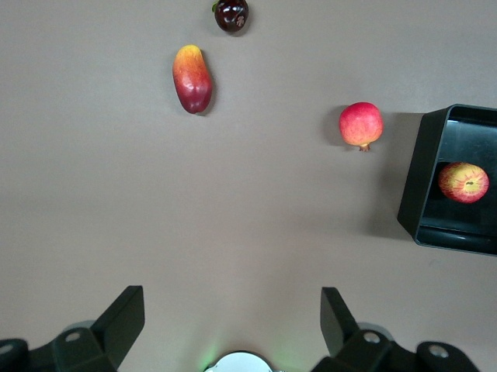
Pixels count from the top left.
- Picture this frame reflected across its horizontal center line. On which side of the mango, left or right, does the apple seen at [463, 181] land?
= right
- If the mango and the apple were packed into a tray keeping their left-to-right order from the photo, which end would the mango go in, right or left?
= left
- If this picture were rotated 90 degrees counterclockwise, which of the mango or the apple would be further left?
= the mango
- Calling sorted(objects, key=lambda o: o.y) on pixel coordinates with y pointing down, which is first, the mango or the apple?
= the mango
